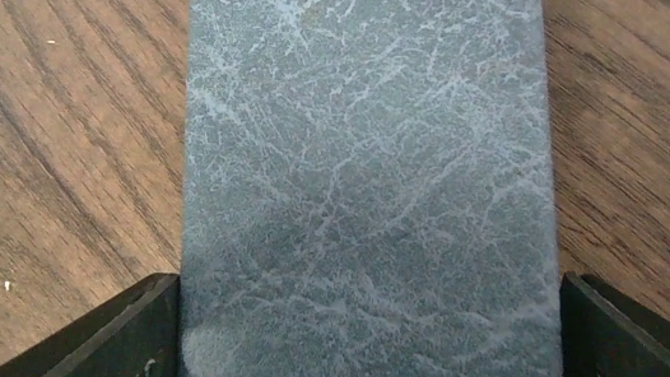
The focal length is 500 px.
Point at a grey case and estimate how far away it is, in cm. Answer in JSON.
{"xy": [370, 265], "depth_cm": 8.2}
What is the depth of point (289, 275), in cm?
8.4
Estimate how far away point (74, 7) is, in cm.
14.1
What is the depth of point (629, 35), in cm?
11.2
